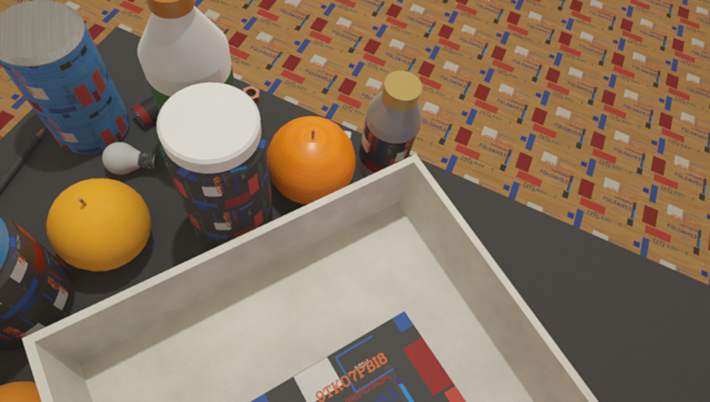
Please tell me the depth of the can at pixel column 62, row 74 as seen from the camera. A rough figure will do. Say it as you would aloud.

Thirty-six centimetres

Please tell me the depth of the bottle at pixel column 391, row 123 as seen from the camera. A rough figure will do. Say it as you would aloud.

Forty centimetres

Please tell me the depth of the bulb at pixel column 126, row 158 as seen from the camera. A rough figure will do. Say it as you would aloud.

Forty-three centimetres

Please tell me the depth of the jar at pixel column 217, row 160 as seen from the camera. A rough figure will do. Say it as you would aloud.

Thirty centimetres

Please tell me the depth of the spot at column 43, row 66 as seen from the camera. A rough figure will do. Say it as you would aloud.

Thirty-five centimetres

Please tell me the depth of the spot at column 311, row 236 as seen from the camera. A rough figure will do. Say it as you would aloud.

Forty-one centimetres

